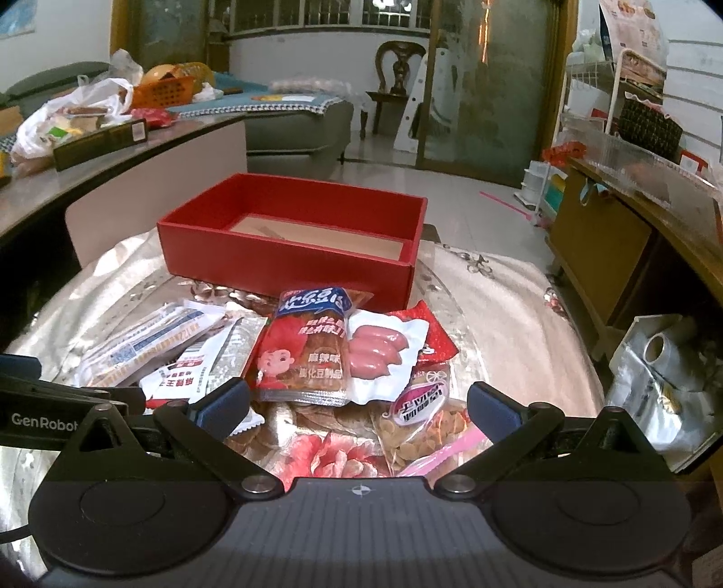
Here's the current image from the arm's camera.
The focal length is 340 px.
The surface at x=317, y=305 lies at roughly 26.7 cm from the camera.
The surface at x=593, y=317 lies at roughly 62.4 cm from the camera.
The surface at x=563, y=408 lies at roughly 25.4 cm from the camera.
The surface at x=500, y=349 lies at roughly 31.0 cm from the camera.
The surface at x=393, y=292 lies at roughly 29.6 cm from the camera.
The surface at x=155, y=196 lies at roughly 48.4 cm from the camera.
